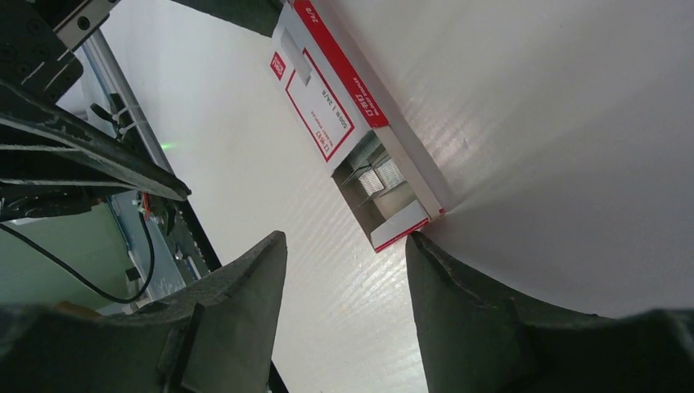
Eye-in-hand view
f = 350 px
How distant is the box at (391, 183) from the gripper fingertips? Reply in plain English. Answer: I estimate 0.030m.
